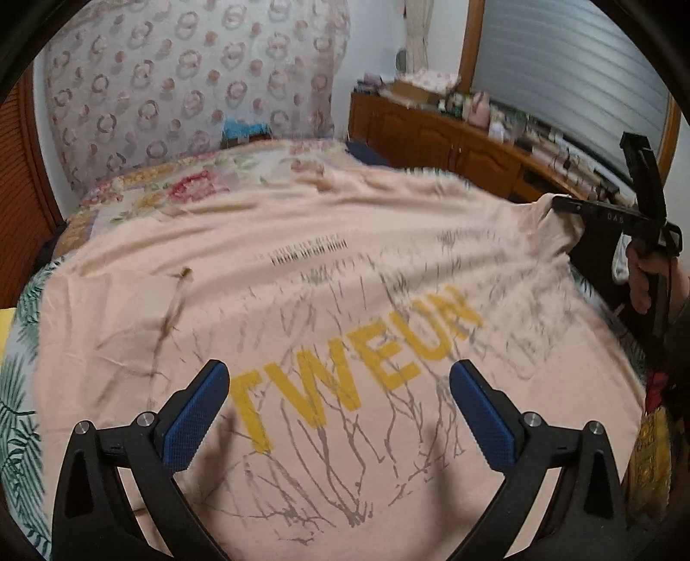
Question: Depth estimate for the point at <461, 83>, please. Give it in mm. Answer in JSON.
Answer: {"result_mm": 1289}

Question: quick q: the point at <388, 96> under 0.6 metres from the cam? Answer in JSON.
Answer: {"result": false}

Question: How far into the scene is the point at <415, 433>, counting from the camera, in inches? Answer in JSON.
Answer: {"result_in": 5}

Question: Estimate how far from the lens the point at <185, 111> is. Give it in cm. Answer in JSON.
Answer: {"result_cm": 128}

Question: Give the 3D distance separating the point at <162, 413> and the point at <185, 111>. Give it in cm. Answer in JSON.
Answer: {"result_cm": 198}

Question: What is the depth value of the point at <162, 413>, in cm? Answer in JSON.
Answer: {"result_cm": 7}

